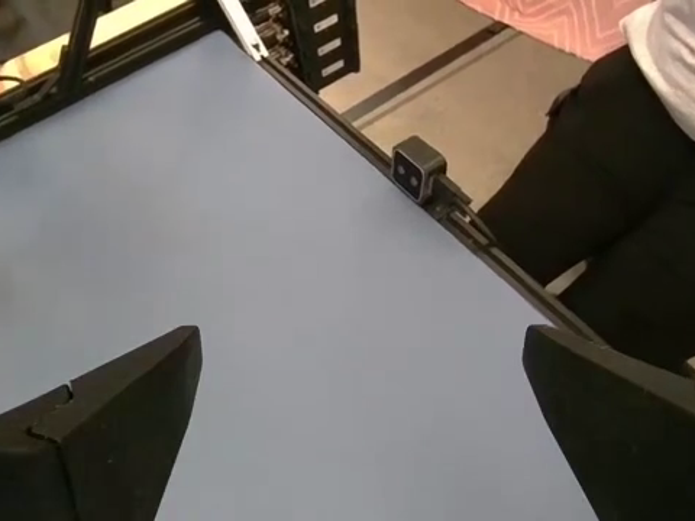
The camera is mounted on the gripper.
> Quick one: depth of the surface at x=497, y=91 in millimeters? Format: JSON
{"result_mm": 1644}
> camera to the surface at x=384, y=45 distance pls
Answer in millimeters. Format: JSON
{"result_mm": 1842}
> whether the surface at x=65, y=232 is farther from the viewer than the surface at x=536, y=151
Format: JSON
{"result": false}
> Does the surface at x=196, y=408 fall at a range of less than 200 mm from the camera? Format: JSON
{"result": false}
